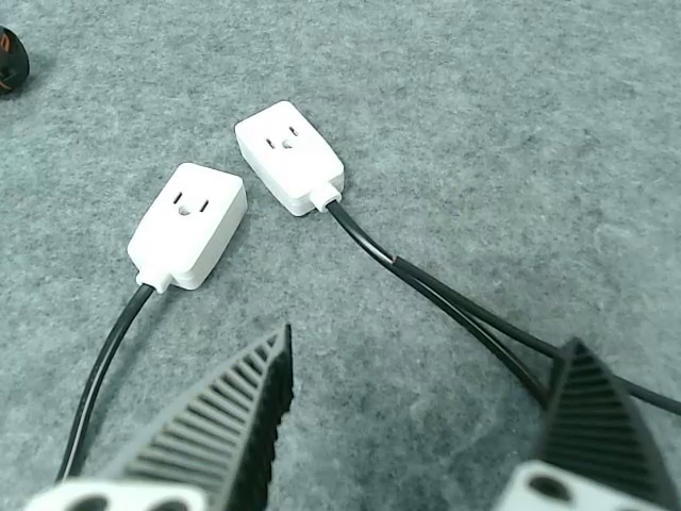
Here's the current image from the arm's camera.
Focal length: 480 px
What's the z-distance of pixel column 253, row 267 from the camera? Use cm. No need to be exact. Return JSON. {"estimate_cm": 20}
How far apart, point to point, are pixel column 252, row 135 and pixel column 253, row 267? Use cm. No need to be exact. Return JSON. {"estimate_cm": 6}
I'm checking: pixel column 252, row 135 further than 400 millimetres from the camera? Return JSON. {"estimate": false}
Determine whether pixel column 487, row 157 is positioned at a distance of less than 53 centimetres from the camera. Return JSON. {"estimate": true}
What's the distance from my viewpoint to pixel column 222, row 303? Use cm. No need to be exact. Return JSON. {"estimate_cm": 19}
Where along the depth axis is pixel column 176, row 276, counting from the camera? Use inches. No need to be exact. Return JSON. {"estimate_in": 7}
